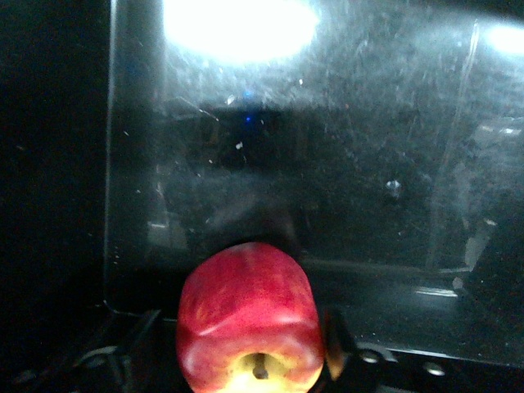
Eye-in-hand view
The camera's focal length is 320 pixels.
For the TCP to aim directly at the apple, the required in-plane correction is 4 millimeters to the right and 19 millimeters up.
